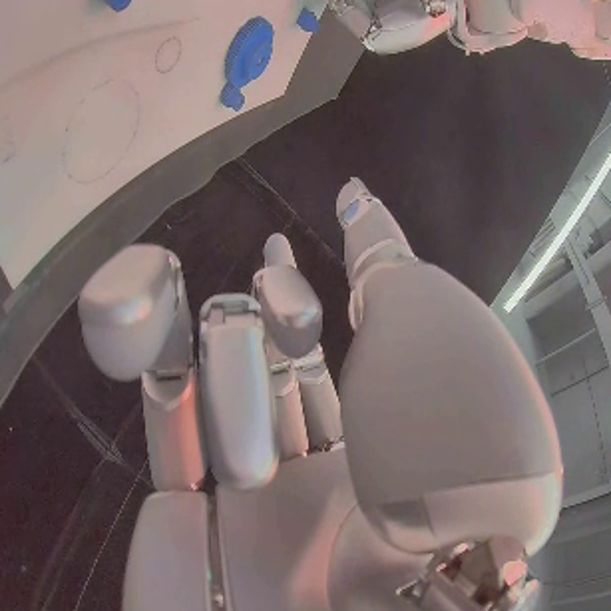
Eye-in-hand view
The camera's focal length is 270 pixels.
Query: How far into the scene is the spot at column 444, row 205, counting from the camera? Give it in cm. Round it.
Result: 101
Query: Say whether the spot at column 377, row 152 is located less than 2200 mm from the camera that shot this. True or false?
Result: true
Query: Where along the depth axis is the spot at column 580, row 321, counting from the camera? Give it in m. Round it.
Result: 1.76
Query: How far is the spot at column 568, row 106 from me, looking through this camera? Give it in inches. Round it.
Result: 27
